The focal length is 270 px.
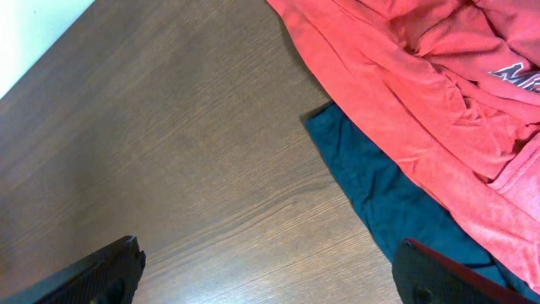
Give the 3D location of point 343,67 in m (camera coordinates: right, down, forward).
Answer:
(0.085, -0.094, 0.306)

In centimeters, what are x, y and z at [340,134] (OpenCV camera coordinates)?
(8.9, -2.0, 33.3)

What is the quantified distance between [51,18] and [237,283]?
0.48 meters

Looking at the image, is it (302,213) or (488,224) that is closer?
(488,224)

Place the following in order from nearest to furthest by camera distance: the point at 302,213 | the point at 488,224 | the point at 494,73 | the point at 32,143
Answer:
the point at 494,73, the point at 488,224, the point at 302,213, the point at 32,143

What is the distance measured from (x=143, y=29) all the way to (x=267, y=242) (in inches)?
14.13

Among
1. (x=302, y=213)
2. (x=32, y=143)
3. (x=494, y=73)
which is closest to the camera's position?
(x=494, y=73)

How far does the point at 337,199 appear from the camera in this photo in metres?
0.35

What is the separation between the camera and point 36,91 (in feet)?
1.54

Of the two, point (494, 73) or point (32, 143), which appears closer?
point (494, 73)

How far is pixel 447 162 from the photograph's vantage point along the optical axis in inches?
11.32

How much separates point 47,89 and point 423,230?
0.60 m

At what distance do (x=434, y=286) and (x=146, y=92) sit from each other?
42.6 cm

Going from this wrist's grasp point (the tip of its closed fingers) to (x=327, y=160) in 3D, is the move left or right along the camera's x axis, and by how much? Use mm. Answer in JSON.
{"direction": "right", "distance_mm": 75}

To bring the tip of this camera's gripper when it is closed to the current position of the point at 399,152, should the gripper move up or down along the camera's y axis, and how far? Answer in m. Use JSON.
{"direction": "up", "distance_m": 0.034}

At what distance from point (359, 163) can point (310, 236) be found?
0.387ft

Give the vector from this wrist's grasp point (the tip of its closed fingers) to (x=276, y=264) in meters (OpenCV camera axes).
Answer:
(0.013, 0.124, 0.289)

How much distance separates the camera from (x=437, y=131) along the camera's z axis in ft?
0.92

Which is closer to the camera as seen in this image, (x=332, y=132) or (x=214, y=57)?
(x=332, y=132)

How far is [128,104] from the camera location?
421mm

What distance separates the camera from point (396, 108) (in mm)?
297

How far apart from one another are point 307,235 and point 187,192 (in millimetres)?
185

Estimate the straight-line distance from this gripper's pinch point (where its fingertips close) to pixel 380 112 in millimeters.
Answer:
256

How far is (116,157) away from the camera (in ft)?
1.43

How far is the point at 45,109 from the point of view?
1.534 feet

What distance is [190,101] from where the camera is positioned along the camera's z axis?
39.3 centimetres

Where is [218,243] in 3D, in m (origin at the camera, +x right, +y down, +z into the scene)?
(-0.072, 0.136, 0.404)
